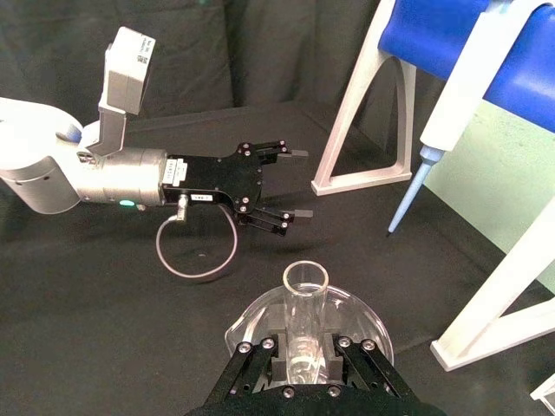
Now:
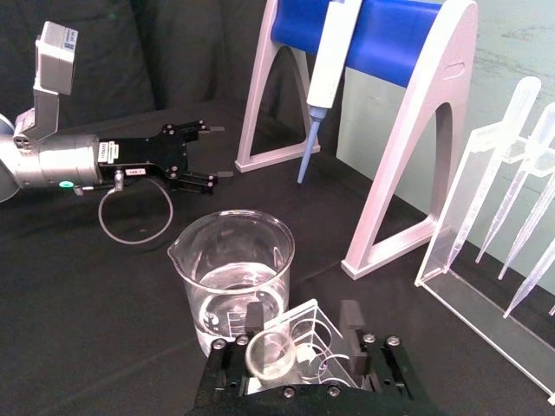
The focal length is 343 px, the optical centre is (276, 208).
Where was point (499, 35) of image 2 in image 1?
out of view
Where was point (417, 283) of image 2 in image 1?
[535, 396]
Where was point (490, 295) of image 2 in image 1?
out of view
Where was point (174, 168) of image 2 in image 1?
[245, 200]
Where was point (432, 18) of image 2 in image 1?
out of view
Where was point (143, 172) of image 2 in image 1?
[210, 198]
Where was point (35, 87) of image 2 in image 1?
[101, 104]
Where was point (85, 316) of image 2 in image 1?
[127, 356]
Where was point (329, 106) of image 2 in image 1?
[448, 148]
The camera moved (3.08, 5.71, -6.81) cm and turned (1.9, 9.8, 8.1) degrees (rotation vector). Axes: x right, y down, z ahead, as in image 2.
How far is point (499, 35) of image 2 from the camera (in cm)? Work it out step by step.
In image 1: out of view, so can't triangulate
Depth by eye: about 59.5 cm
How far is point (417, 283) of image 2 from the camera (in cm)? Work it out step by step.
In image 1: (535, 396)
Lens distortion: small
Corrected for the turn = (535, 396) rotated by (-1.9, -9.8, -8.1) degrees = (477, 358)
Disparity in y = 358 - 283 = 75 px
Pixels from centre = 358 - 208 = 150 px
Depth = (focal length * move down - pixels from centre * move ahead) / disparity = (343 * 5.71 - 150 * (-6.81)) / 75 = (1958.53 - (-1021.5)) / 75 = 2980.03 / 75 = 39.7 cm
